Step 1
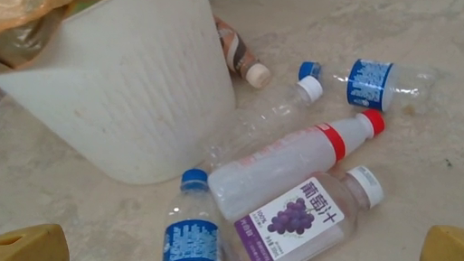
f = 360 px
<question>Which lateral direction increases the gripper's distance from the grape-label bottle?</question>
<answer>left</answer>
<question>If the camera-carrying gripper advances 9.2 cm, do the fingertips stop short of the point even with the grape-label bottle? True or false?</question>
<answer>true</answer>
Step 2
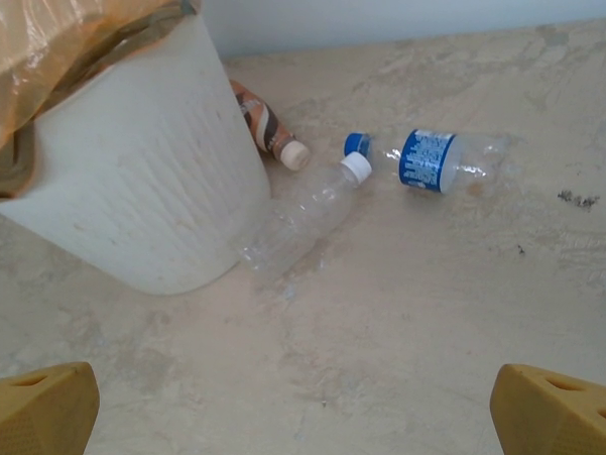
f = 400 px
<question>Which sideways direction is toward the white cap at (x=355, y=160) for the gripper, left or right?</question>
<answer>right</answer>
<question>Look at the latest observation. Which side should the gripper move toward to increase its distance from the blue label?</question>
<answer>left</answer>
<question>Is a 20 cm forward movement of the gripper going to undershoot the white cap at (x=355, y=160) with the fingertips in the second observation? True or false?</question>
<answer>true</answer>
